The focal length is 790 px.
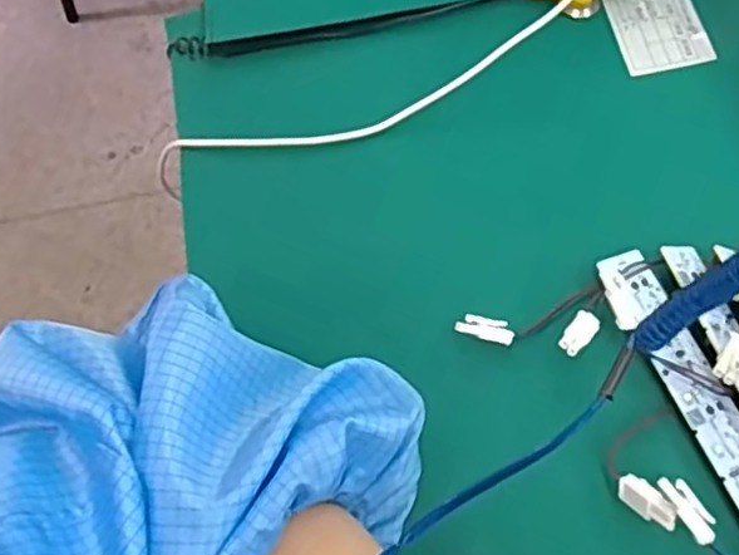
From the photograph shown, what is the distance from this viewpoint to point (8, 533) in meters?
0.26

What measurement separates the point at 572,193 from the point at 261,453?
205mm

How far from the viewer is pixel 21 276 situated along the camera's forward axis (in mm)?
1377

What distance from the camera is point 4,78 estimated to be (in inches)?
58.75

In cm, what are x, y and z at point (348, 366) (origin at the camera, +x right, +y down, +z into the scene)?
(-0.7, 3.4, 32.5)

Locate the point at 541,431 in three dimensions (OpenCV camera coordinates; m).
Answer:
(0.077, 0.067, 0.351)

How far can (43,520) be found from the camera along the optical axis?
276 millimetres

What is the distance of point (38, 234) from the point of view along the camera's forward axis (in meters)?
1.38

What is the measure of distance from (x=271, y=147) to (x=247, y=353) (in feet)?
0.44

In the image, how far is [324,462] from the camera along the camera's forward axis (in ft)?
0.97

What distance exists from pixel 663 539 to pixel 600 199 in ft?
0.53

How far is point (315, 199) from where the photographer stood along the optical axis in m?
0.41

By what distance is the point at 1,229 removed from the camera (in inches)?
54.31

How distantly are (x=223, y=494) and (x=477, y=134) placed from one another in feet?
0.74

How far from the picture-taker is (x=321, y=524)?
31.0 cm

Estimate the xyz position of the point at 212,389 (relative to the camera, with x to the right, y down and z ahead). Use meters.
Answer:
(-0.059, 0.042, 0.317)
